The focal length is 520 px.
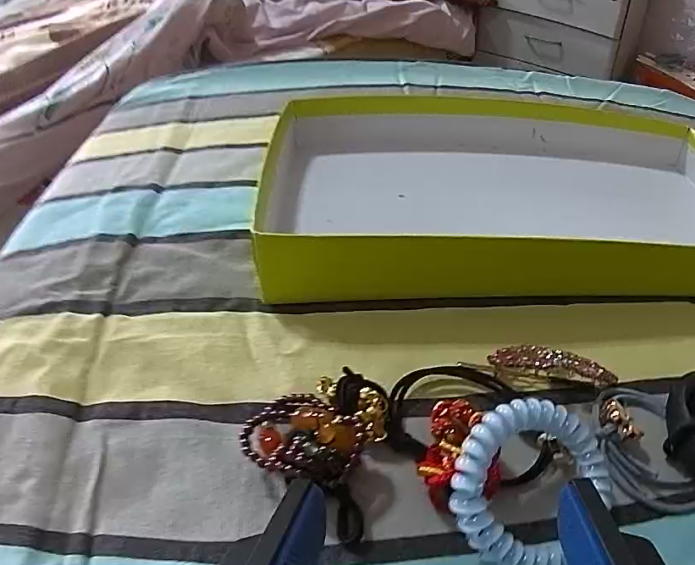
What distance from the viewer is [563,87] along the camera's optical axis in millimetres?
423

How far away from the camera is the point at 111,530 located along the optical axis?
5.47 inches

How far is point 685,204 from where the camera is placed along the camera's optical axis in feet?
0.913

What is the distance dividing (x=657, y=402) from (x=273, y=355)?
0.148 meters

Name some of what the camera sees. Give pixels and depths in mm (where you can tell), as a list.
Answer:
- red ornament (452, 440)
- white nightstand (562, 8): 1101 mm
- light-blue spiral hair tie (520, 483)
- lime-green open box (520, 267): 199 mm
- dark bead bracelet (300, 440)

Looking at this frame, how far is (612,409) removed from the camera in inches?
6.07

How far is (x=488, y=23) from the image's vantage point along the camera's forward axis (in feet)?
4.079

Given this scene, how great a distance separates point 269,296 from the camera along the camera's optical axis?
0.686 ft

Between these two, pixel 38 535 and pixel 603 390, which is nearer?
pixel 38 535

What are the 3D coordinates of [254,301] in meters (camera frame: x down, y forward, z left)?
(0.007, 0.214, 0.039)

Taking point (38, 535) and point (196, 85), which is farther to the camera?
point (196, 85)

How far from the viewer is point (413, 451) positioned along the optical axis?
160 millimetres

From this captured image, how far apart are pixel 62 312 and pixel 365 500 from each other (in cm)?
15.7

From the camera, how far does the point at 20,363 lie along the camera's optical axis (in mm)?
186

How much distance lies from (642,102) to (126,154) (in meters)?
0.440

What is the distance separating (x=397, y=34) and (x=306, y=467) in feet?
3.596

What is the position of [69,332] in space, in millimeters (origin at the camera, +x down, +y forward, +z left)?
(17, 200, 120)

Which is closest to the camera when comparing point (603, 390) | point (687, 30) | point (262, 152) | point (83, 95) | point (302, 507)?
point (302, 507)
